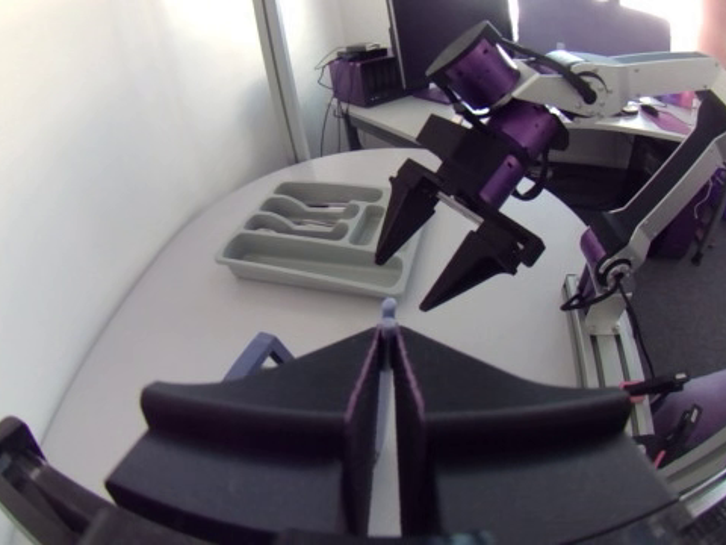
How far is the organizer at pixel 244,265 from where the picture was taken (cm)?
Estimated at 58.3 cm.
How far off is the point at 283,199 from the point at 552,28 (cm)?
That's roughly 150.5 cm.
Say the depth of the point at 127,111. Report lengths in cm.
Depth: 59.8 cm.
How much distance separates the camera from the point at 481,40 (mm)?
Depth: 203 mm.
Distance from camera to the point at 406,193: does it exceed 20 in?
No
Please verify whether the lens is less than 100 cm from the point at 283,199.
Yes
